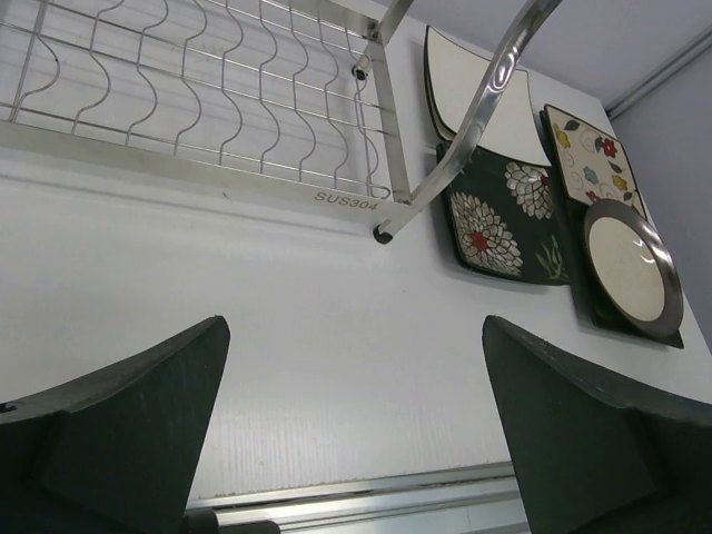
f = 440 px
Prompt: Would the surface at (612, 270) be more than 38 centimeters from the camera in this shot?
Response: Yes.

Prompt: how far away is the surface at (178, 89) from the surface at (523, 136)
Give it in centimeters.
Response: About 50.8 centimeters.

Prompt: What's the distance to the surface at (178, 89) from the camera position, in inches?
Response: About 18.0 inches.

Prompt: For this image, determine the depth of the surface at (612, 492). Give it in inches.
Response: About 2.9 inches.

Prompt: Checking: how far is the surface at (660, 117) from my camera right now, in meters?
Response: About 0.907 meters.

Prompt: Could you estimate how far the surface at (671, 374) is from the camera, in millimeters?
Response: About 658 millimeters.

